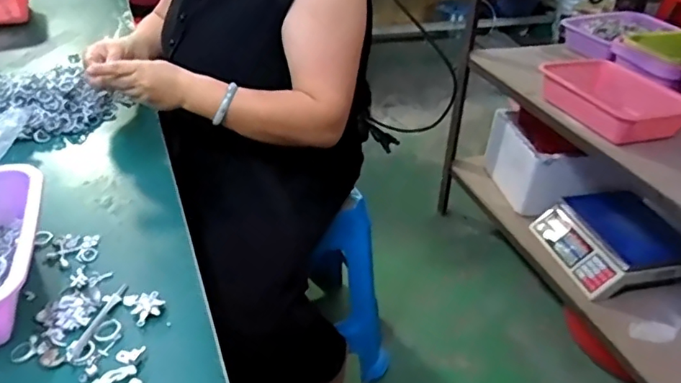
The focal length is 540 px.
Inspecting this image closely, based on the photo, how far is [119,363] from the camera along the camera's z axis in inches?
18.87

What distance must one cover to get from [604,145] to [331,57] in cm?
60.6

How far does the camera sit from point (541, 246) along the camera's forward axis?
1370 millimetres

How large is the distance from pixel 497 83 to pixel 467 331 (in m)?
0.626

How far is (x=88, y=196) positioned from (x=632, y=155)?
934 mm

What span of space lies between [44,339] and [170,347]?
11.7cm

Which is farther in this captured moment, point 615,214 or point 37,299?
point 615,214

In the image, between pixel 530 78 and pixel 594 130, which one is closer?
pixel 594 130

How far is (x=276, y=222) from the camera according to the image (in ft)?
3.177

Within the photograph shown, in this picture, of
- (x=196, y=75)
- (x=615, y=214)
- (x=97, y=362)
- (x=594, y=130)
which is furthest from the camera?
(x=615, y=214)

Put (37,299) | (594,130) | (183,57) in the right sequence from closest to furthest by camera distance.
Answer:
(37,299)
(183,57)
(594,130)

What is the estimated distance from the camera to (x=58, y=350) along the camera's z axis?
0.487 metres

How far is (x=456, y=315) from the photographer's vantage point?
4.591 ft

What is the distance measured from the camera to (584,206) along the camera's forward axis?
4.464 ft

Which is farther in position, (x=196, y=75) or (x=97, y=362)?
(x=196, y=75)

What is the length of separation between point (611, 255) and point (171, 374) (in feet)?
3.502

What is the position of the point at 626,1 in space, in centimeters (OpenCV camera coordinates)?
(128.8, -85.9, 241.9)

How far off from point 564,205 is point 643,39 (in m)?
0.428

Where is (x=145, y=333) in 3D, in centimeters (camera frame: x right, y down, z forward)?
(-18.3, 13.2, 50.9)

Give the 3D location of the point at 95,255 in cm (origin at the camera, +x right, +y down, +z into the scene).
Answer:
(-27.0, 7.0, 59.3)

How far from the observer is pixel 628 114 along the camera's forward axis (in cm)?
114.7

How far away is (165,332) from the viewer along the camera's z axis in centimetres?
51.2

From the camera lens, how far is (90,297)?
1.764 feet
